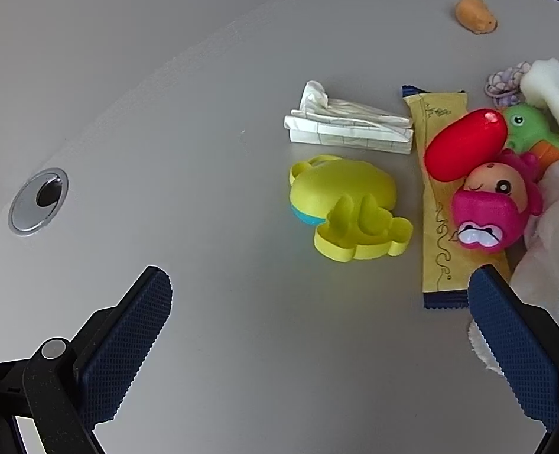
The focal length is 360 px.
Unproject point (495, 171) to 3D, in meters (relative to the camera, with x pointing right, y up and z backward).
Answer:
(0.097, 0.023, -0.143)

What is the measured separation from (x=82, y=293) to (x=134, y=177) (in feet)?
0.292

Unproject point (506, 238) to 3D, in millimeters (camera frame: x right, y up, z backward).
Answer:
(99, -8, -139)

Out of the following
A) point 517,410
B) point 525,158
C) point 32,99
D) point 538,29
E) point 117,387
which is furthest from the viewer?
point 538,29

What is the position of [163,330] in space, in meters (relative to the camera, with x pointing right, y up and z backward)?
(-0.060, -0.054, -0.178)

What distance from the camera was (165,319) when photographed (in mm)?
109

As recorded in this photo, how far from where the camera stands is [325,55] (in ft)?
0.942

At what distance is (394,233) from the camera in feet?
0.540

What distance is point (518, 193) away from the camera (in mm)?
138

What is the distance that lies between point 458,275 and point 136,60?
311mm

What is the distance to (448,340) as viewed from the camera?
15.2cm

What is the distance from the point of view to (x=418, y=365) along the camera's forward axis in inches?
5.86

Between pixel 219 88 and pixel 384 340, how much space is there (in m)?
0.227

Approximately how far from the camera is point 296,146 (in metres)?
0.232

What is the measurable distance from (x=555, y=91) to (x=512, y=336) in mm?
153

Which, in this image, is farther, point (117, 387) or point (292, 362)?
point (292, 362)

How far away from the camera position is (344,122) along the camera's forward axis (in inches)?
7.66

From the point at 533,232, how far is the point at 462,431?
0.326 feet

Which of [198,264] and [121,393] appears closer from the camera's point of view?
[121,393]

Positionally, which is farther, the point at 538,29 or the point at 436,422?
the point at 538,29

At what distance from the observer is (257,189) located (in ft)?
0.715

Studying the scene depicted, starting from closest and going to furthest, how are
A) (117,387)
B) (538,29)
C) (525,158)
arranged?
(117,387), (525,158), (538,29)

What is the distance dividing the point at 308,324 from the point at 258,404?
0.045 meters
